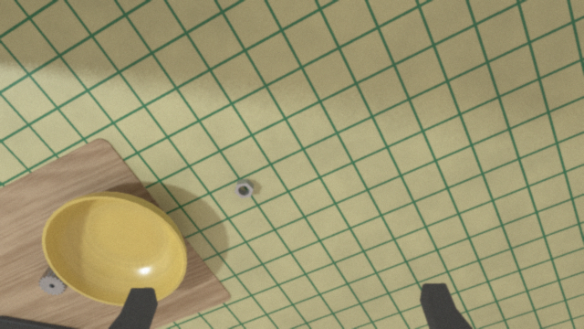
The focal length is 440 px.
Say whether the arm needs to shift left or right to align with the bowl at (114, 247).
left
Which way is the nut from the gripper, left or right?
left
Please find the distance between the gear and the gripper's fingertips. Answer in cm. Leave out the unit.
43.8
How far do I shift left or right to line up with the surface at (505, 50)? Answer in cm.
17.9 right
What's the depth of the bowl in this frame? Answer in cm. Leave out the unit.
46.7
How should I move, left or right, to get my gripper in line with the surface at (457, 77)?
right
